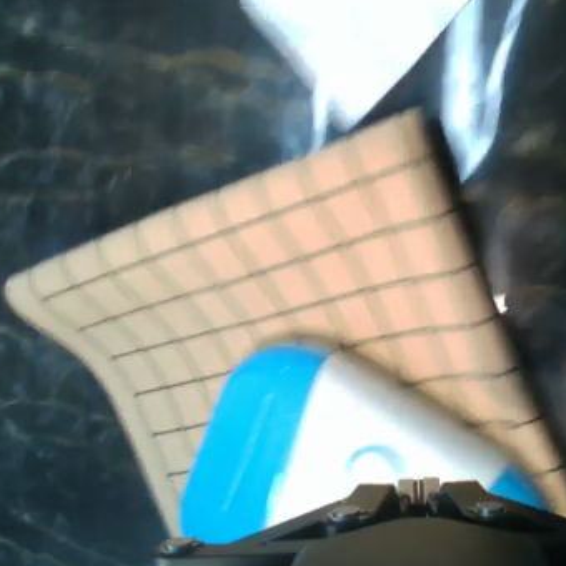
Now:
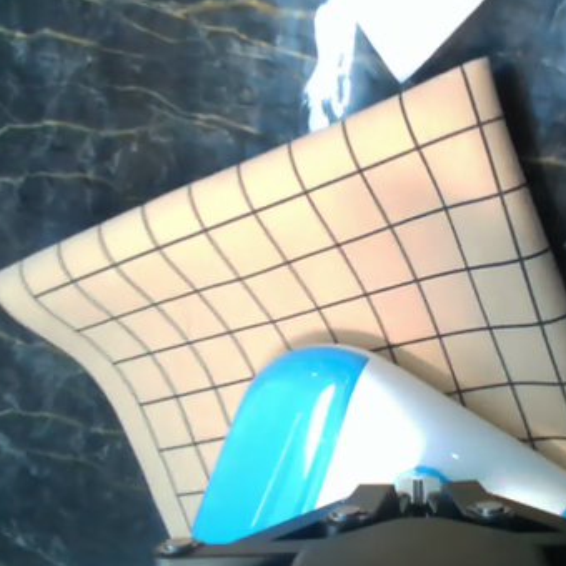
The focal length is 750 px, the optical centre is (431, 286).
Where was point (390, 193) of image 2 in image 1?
[343, 217]
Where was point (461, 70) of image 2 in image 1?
[400, 117]
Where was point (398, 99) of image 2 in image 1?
[350, 139]
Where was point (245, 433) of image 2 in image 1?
[224, 420]
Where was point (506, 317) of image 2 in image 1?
[441, 320]
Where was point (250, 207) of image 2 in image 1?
[227, 226]
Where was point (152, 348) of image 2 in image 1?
[144, 345]
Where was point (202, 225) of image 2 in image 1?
[186, 241]
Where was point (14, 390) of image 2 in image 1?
[22, 382]
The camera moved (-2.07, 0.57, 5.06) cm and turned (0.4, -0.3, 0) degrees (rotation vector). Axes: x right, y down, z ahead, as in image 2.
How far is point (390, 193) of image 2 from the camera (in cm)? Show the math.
Match in image 1: (343, 217)
Lens distortion: small
Corrected for the turn = (343, 217) rotated by (-0.4, 0.3, 0) degrees = (347, 222)
Parallax in x = 347 - 390 = -43 px
Pixels from centre = 347 - 431 = -84 px
Depth = (focal length * move right - pixels from centre * move ahead) / parallax = (750 * (-2.07) - (-84) * 5.06) / (-43) = (-1552.5 - (-425.04)) / (-43) = -1127.46 / (-43) = 26.2 cm
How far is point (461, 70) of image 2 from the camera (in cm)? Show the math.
Match in image 1: (400, 117)
Lens distortion: small
Corrected for the turn = (400, 117) rotated by (-0.4, 0.3, 0) degrees = (404, 123)
Parallax in x = 404 - 461 = -57 px
Pixels from centre = 404 - 431 = -27 px
Depth = (focal length * move right - pixels from centre * move ahead) / parallax = (750 * (-2.07) - (-27) * 5.06) / (-57) = (-1552.5 - (-136.62)) / (-57) = -1415.88 / (-57) = 24.8 cm
